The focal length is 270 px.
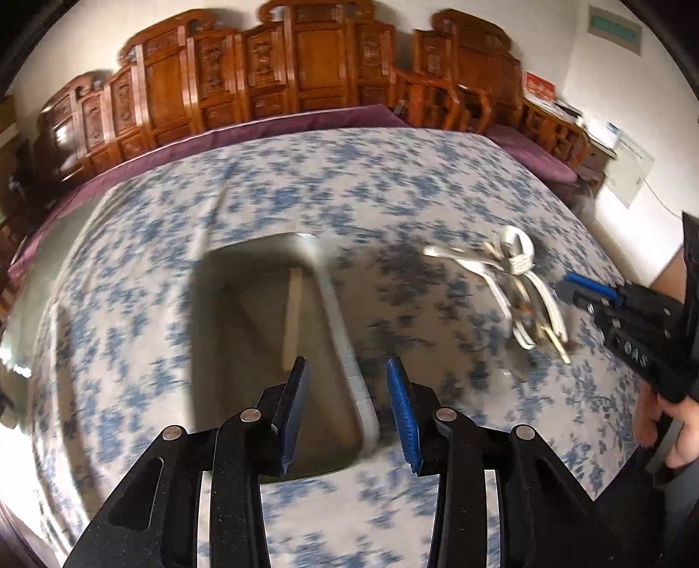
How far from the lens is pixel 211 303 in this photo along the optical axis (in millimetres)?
241

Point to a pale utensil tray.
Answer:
(349, 341)

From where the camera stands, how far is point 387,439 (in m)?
0.192

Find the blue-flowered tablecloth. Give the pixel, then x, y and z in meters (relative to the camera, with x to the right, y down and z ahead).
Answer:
(261, 196), at (-0.133, -0.153, 0.374)

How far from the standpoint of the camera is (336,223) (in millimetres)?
337

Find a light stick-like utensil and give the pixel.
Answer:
(291,315)

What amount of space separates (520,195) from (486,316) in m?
0.328

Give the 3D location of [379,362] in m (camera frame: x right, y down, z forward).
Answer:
(0.027, 0.057, 0.231)

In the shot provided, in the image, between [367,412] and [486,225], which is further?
[486,225]

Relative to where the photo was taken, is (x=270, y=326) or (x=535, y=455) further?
(x=270, y=326)

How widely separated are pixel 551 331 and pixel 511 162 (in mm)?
494

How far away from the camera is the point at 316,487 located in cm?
16.8

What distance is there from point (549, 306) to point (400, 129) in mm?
544

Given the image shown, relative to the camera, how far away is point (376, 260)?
301mm

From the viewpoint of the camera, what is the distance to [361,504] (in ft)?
0.526

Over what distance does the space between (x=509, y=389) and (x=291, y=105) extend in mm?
1243

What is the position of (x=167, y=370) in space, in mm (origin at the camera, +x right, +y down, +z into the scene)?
(-180, 72, 215)

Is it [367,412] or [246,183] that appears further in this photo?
[246,183]

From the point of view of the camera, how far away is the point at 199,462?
0.205 ft

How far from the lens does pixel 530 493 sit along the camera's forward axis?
0.138 ft
